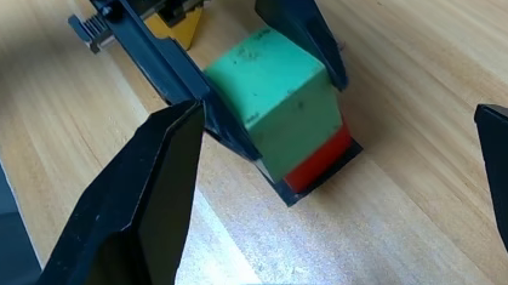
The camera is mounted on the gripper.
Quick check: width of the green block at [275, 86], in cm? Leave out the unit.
3.9
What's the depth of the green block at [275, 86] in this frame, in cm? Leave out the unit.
18.8
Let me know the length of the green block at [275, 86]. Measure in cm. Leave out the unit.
5.7
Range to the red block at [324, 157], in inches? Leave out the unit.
9.4
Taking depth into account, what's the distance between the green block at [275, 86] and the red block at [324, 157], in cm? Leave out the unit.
6.5
